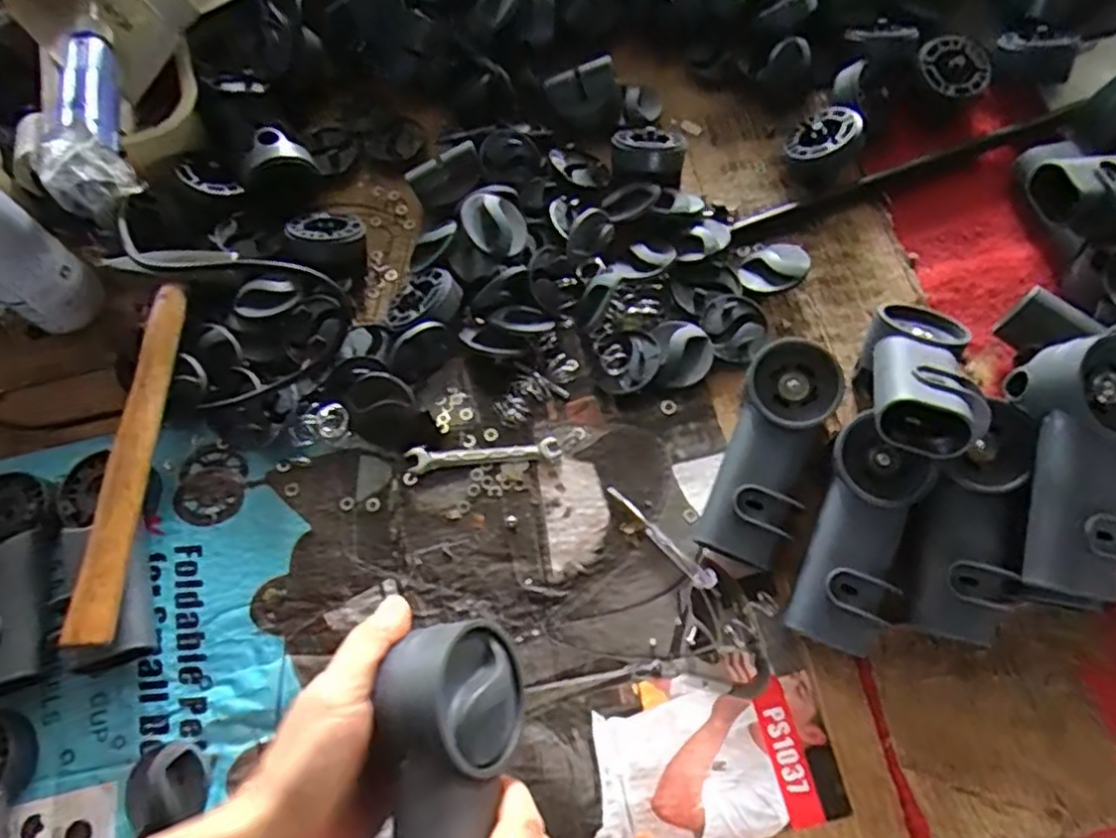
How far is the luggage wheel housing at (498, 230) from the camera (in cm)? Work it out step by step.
Opposite edges: (461, 225), (527, 225)
Actual size across the line of sight: about 5.5 cm
Apparent size = 527 - 461 = 66 px
Focal length: about 710 px
Distance from the camera = focal length * actual size / apparent size = 710 * 5.5 / 66 = 59.2 cm
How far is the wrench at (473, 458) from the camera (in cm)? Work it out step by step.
Opposite edges: (407, 462), (558, 444)
Actual size across the line of sight: about 11.9 cm
Apparent size = sqrt((558 - 407)^2 + (462 - 444)^2) = 152 px
Distance from the camera = focal length * actual size / apparent size = 710 * 11.9 / 152 = 55.6 cm
